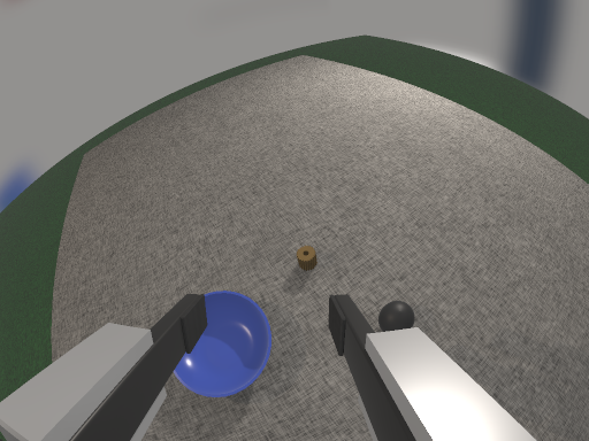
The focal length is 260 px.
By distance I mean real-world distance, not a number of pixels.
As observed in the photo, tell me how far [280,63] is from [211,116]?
0.53 meters

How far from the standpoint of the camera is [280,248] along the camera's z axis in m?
0.36

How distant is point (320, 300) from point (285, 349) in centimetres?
7.2

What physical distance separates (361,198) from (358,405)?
0.29 m

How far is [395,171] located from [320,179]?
134 mm

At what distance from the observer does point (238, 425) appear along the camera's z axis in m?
0.21

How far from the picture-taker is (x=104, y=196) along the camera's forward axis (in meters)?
0.55

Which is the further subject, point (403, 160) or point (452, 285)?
point (403, 160)

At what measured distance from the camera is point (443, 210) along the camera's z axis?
0.36 meters

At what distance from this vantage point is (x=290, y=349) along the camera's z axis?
26.8 centimetres

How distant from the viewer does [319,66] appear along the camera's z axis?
92.2 centimetres

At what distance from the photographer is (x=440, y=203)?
36.9 centimetres

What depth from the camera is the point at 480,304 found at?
25.4cm

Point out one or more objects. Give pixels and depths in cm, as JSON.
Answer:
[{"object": "ball", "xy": [396, 316], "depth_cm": 23.5}, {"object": "gear", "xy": [306, 257], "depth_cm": 31.9}, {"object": "bowl", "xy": [227, 347], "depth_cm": 27.5}]

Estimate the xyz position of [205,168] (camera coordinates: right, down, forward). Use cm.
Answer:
(-19.1, -11.2, 53.6)

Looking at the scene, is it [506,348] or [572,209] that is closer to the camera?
[506,348]

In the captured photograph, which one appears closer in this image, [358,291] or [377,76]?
[358,291]

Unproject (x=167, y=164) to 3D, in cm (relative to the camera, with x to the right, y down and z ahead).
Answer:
(-31.1, -13.6, 58.3)
